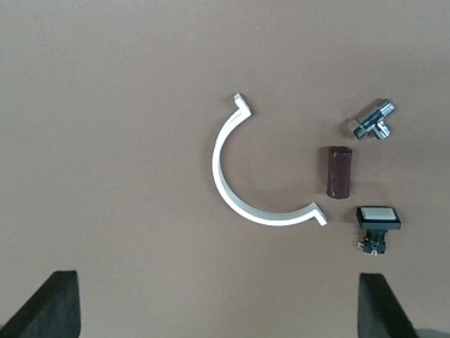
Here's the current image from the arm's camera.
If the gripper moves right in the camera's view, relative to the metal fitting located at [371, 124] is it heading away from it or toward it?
Toward it

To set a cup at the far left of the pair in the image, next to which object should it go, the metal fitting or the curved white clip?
The curved white clip

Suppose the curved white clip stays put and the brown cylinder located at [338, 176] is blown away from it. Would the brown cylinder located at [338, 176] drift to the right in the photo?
Yes

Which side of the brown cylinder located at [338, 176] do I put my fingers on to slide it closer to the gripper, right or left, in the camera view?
Right

